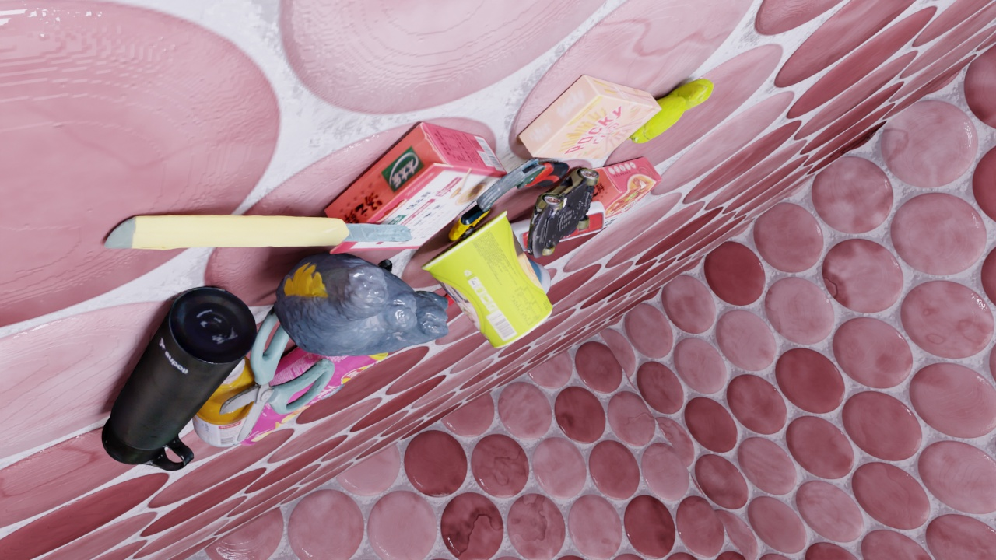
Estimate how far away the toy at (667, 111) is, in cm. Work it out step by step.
Edges: (629, 139), (708, 79)
True span across the line of sight ~ 10.6 cm
Span in pixels = sqrt((708 - 629)**2 + (139 - 79)**2) = 99 px
Focal length ~ 710 px
Distance from the camera = focal length * true span / span in pixels = 710 * 10.6 / 99 = 76.0 cm
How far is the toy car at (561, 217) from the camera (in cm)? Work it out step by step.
Edges: (525, 239), (597, 183)
True span across the line of sight ~ 10.3 cm
Span in pixels = sqrt((597 - 525)**2 + (239 - 183)**2) = 91 px
Distance from the camera = focal length * true span / span in pixels = 710 * 10.3 / 91 = 80.4 cm
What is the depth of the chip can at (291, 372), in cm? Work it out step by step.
Edges: (242, 443), (386, 353)
True span across the line of sight ~ 20.3 cm
Span in pixels = sqrt((386 - 242)**2 + (443 - 353)**2) = 170 px
Distance from the camera = focal length * true span / span in pixels = 710 * 20.3 / 170 = 84.8 cm
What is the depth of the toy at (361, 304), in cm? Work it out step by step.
Edges: (273, 304), (447, 304)
True span across the line of sight ~ 15.4 cm
Span in pixels = 447 - 273 = 174 px
Distance from the camera = focal length * true span / span in pixels = 710 * 15.4 / 174 = 62.8 cm
